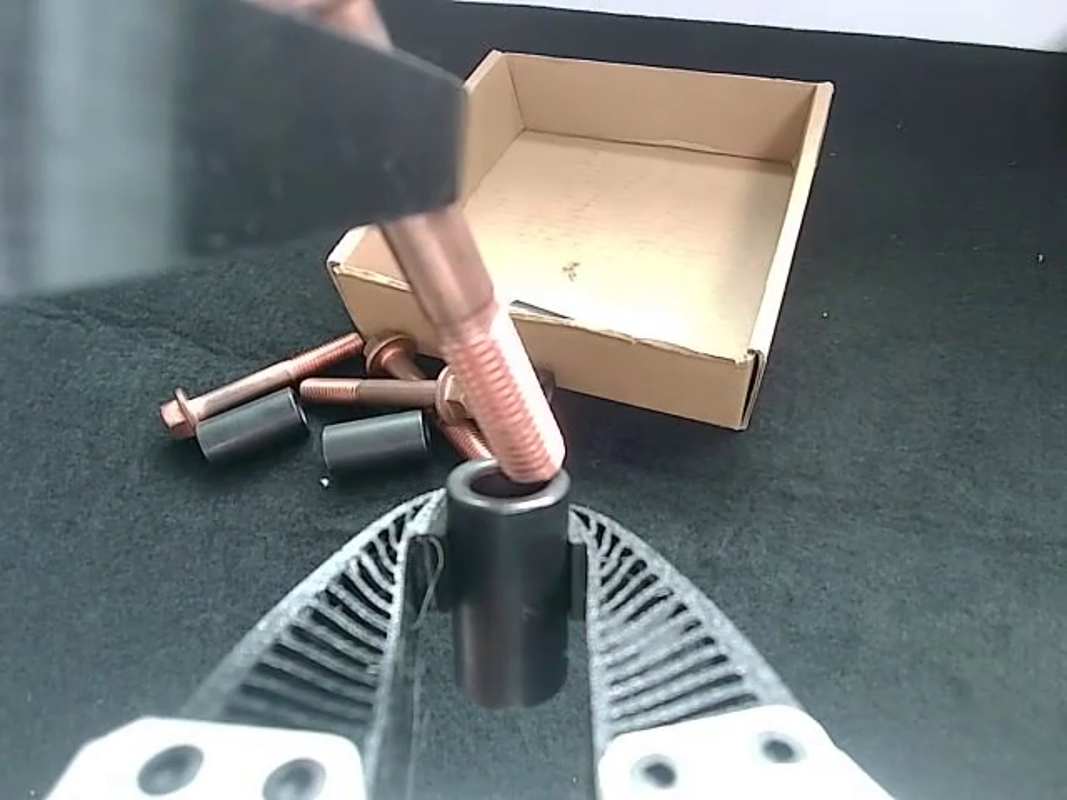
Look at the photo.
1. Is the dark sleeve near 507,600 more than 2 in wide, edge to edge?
No
